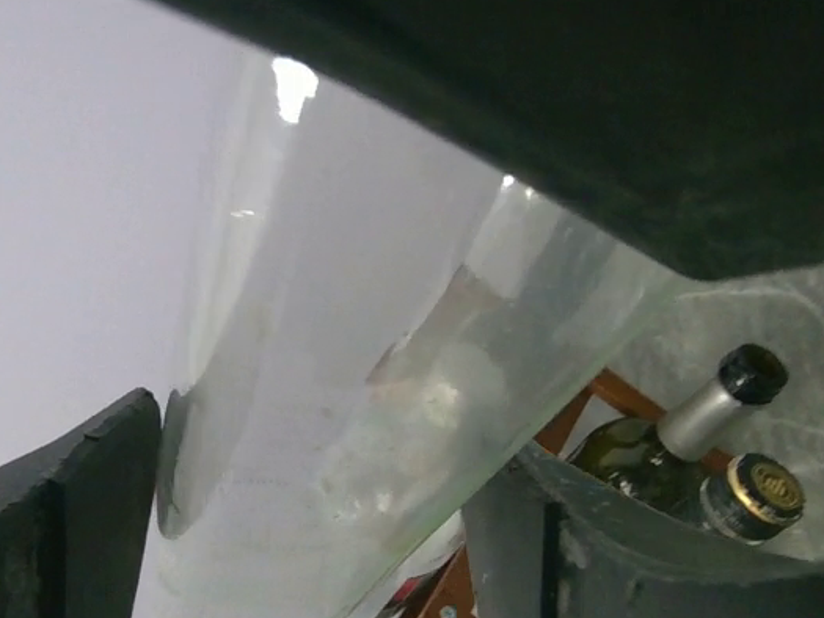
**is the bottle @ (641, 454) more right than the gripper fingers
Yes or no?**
Yes

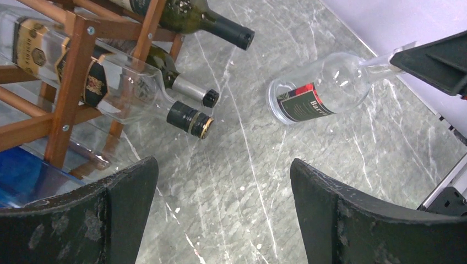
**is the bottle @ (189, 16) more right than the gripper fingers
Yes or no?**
No

